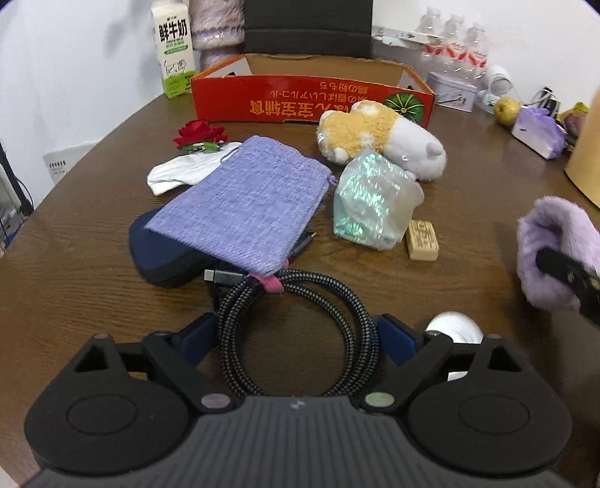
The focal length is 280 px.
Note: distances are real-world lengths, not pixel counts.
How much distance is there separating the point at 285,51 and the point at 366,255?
48.7 cm

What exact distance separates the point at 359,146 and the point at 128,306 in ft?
0.77

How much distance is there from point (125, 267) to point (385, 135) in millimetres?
264

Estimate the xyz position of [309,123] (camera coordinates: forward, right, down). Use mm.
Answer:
(350, 15, -170)

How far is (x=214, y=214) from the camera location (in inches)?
6.76

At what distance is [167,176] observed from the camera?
24.2 centimetres

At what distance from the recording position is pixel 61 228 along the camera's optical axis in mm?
221

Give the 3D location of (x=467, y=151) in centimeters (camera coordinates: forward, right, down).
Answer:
(33.0, 24.2, -14.1)

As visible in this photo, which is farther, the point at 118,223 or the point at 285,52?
the point at 285,52

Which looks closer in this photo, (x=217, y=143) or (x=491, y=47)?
(x=217, y=143)

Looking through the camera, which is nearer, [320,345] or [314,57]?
[320,345]

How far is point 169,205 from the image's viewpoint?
0.597 ft

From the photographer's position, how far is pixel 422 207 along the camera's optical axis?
0.24 metres

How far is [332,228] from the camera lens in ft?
0.70

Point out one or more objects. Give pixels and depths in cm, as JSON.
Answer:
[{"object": "dark blue case", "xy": [158, 247], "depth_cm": 16.1}, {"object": "toy", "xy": [379, 137], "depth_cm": 25.2}]

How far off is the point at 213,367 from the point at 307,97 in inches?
12.50

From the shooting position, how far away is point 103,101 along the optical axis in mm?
630

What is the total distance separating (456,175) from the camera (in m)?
0.28
